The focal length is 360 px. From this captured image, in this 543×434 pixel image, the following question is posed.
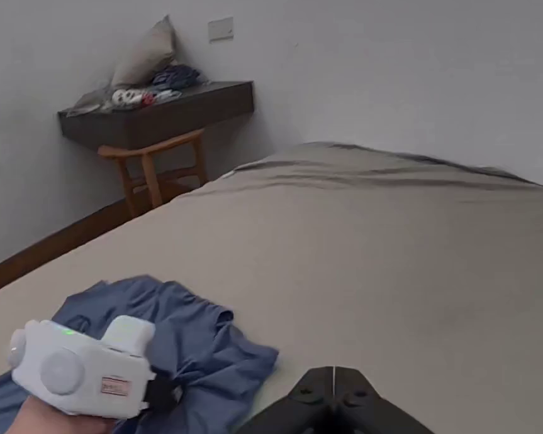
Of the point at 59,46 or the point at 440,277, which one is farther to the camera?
the point at 59,46

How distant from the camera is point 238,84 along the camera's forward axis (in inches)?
57.28

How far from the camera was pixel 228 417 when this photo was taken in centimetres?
39.7

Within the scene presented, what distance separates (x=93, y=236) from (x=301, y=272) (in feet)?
5.900

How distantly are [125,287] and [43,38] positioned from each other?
1.670 meters

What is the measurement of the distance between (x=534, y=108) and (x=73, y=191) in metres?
2.205

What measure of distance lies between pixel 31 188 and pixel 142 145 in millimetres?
1018

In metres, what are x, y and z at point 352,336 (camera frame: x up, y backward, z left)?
(-0.176, -0.494, -0.115)

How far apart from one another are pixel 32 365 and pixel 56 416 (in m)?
0.050

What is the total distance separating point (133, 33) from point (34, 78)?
2.198 ft

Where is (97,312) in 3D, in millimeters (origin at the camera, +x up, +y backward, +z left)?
(-171, -606, 327)

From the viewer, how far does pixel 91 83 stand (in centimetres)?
179.6

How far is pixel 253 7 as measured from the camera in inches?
51.96

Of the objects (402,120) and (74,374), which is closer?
(74,374)

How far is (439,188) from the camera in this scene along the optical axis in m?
0.904

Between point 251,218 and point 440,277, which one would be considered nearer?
point 440,277

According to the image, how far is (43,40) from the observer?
1531 mm

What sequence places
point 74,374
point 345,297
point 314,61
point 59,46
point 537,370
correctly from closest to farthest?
point 74,374 → point 537,370 → point 345,297 → point 314,61 → point 59,46

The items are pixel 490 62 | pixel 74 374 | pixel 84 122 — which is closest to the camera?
pixel 74 374

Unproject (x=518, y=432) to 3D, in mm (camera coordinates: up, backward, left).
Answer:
(-257, -297, -278)

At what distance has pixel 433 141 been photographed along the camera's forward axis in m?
1.062

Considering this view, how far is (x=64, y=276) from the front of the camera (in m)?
0.736

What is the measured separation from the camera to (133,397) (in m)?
0.271
